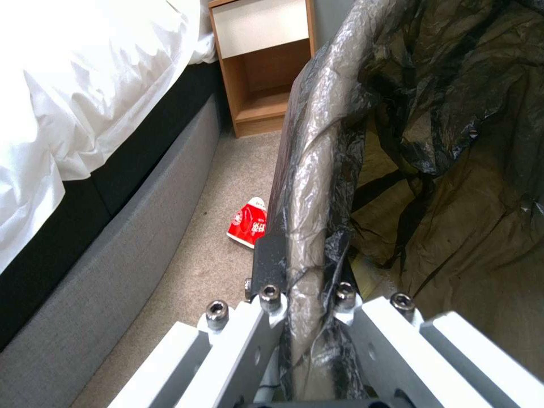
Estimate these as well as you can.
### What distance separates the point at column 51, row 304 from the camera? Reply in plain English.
Roughly 43.9 centimetres.

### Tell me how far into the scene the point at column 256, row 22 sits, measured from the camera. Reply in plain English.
I'd say 95.6 centimetres.

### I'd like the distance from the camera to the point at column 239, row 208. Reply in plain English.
82.9 centimetres from the camera.

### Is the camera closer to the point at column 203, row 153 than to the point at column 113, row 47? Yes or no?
no

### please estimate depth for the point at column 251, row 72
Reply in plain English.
That's 128.9 centimetres.

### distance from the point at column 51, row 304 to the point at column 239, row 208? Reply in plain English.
About 48.2 centimetres.

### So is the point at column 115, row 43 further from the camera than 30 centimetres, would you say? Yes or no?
yes

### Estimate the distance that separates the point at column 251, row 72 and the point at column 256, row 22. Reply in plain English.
About 33.6 centimetres apart.

